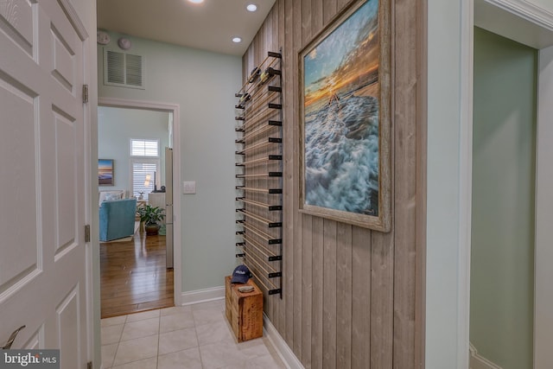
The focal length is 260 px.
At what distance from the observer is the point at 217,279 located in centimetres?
312

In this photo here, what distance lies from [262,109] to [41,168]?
1747 millimetres

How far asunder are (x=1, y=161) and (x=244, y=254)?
95.1 inches

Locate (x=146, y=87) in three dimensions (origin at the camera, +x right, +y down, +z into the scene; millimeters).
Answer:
(-1387, -1032, 2822)

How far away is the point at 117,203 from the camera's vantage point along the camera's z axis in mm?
5613

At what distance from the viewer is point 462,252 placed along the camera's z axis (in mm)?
1027

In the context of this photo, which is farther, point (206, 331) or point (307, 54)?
point (206, 331)

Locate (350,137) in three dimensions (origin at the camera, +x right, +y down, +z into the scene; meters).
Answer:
(0.36, -0.23, 1.30)

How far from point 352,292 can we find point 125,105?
2790 millimetres

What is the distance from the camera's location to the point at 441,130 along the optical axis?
39.1 inches

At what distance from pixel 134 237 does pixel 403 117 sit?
6654 mm

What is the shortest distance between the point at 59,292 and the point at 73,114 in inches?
33.8

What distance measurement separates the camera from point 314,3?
1.65 meters

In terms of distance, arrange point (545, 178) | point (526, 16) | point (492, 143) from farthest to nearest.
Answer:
point (492, 143) > point (545, 178) > point (526, 16)

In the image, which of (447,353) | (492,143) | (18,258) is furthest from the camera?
(492,143)

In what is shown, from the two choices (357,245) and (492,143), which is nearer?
(357,245)

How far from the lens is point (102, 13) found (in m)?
2.35

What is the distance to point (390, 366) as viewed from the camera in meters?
1.10

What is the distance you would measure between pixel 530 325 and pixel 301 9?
250 centimetres

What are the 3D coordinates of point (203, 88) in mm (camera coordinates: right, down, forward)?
(-836, -1098, 3031)

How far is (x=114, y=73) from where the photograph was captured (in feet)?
8.86

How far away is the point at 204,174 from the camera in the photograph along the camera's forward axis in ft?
10.0

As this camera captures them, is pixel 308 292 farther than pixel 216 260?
No
